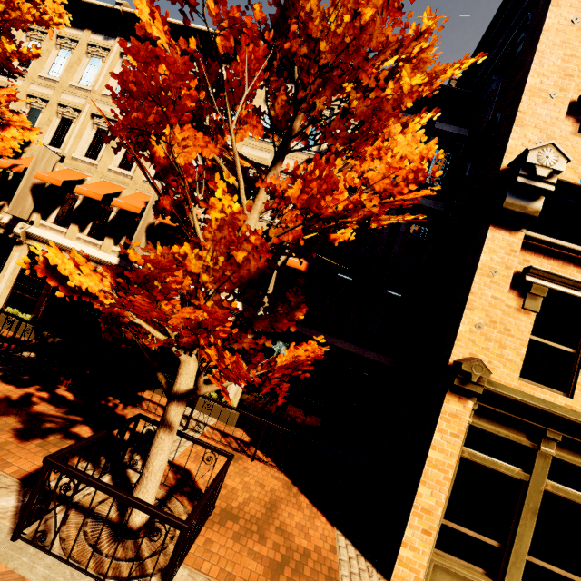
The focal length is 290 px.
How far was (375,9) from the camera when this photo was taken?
11.5ft

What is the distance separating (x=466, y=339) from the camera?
18.5 ft

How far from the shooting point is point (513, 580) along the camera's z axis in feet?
16.8

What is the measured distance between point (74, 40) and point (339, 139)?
1581 centimetres

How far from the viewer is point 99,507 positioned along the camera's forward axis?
4.49 m

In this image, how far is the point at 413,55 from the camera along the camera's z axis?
13.5 feet

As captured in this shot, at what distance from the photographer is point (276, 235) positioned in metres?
3.88

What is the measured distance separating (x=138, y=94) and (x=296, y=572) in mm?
6922

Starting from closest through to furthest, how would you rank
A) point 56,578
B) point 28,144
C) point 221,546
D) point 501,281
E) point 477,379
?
1. point 56,578
2. point 221,546
3. point 477,379
4. point 501,281
5. point 28,144

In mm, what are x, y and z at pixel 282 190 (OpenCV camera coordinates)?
(-103, -1343, 3891)

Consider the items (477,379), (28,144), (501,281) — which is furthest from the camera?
(28,144)

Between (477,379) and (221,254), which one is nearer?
(221,254)

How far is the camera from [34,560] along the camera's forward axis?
3453 mm

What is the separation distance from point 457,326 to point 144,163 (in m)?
12.1

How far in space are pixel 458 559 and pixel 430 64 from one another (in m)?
8.55

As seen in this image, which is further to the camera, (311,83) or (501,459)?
(501,459)

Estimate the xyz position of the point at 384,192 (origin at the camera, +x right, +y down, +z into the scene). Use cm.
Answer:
(127, -134, 394)

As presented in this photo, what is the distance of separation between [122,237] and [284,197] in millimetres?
9891

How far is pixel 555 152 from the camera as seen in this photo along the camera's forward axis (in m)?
5.37

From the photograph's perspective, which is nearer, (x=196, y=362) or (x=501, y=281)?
(x=196, y=362)

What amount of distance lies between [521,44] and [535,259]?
20.9 feet

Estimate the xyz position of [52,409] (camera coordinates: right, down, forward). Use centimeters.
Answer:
(-545, 273, 664)

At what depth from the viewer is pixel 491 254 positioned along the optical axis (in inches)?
230
